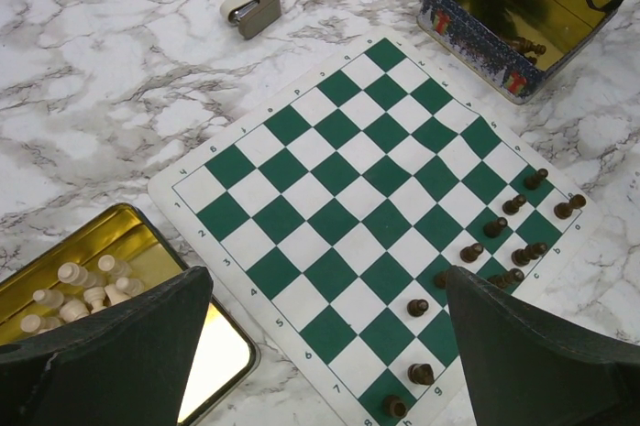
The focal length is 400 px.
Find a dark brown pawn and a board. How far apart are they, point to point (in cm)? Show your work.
Dark brown pawn: at (562, 210), depth ≈ 40.2 cm
Board: at (330, 202), depth ≈ 39.0 cm
Gap in the image plane ≈ 23.6 cm
Depth gap = 40.2 - 39.0 = 1.2 cm
Distance = √(gap in the image plane² + depth gap²) = √(23.6² + 1.2²) = 23.6 cm
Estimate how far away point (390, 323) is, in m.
0.356
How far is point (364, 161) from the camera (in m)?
0.409
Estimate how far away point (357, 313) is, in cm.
35.6
